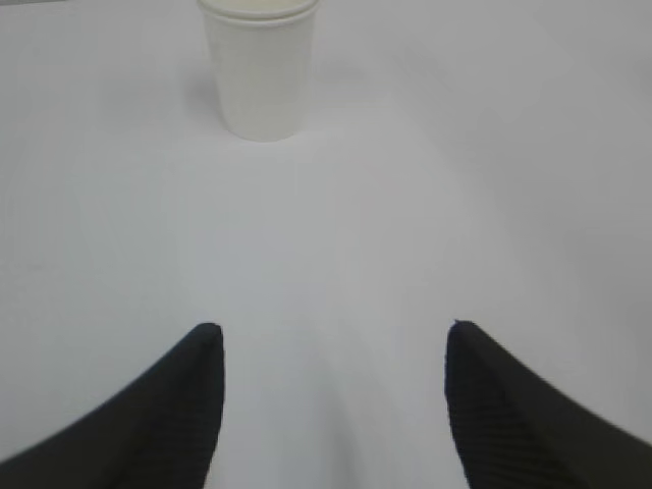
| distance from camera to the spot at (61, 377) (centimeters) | 19.9 |
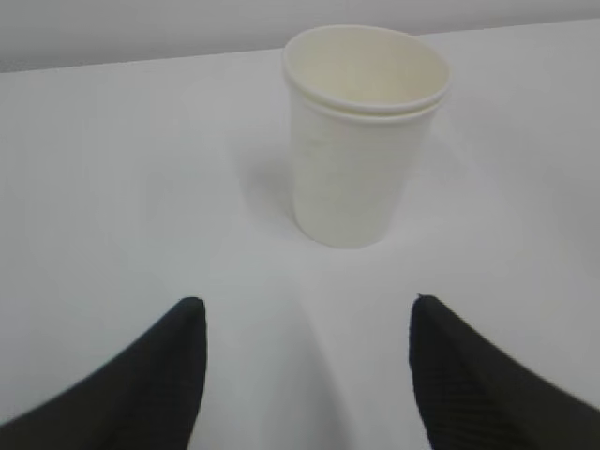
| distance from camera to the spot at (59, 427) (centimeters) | 6.6 |
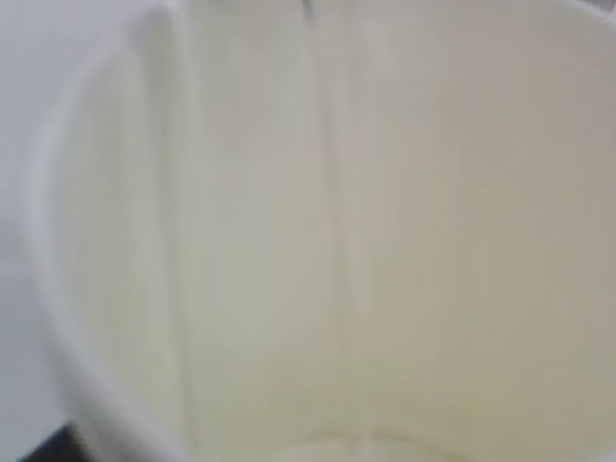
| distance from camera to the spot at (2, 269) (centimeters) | 28.1 |
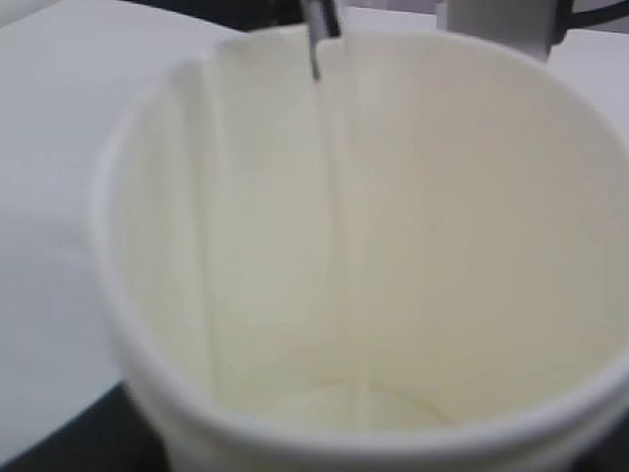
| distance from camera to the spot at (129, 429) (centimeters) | 8.3 |
